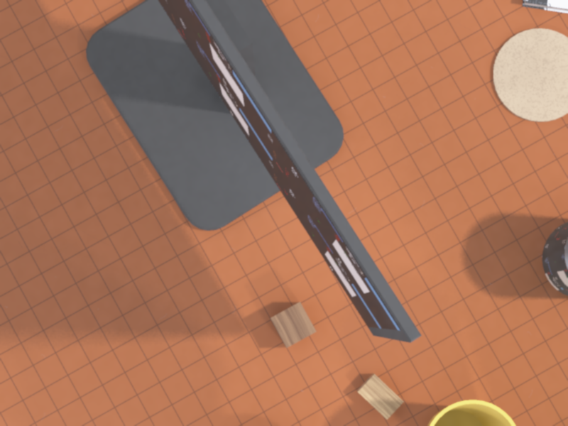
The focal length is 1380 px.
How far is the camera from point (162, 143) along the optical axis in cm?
128.8

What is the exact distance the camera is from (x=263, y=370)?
1282 mm

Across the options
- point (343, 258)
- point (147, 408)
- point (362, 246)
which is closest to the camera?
point (362, 246)

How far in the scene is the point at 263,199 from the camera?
1285 millimetres

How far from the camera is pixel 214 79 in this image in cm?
107.5

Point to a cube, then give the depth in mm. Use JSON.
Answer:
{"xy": [293, 324], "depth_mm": 1255}

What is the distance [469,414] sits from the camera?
1.28 meters

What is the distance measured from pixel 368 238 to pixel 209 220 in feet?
0.49

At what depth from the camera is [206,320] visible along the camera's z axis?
128.6 centimetres

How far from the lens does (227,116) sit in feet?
4.23

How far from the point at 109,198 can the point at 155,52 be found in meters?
0.14

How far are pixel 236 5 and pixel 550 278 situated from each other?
388 millimetres

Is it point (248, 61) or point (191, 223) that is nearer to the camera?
point (248, 61)

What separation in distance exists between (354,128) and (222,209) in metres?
0.15

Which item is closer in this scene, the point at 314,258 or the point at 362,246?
the point at 362,246

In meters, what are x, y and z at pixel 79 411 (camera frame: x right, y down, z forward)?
(-0.189, 0.184, 1.279)

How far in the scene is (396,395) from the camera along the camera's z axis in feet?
4.15

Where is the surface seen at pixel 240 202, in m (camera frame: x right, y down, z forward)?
(-0.041, -0.010, 1.284)
